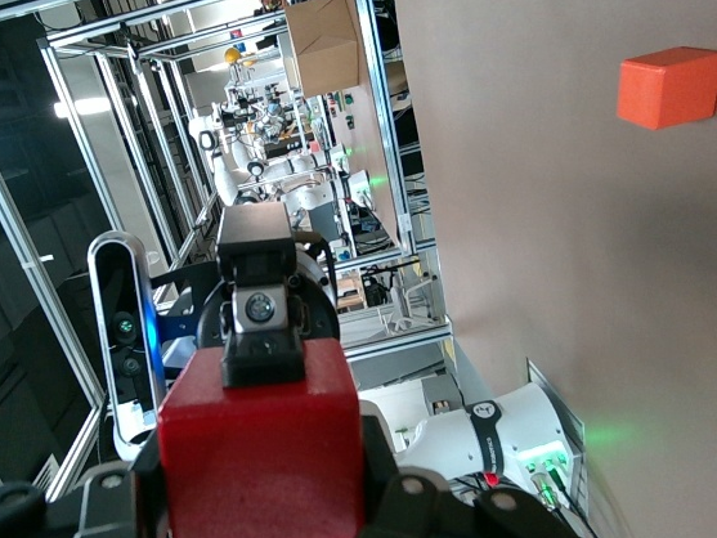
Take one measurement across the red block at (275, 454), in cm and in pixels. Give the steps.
Real size: about 4.9 cm
Edge pixels: (163, 464), (362, 448)
Size in the image = sqrt((362 - 163)^2 + (464 - 448)^2) = 200 px
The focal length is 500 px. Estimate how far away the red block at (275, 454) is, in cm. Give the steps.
Depth = focal length * real size / size in the image = 500 * 4.9 / 200 = 12.2 cm
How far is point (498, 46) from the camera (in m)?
0.76
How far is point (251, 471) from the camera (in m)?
0.12
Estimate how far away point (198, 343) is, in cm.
23.1
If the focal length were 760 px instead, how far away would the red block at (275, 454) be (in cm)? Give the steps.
Depth = focal length * real size / size in the image = 760 * 4.9 / 200 = 18.6 cm
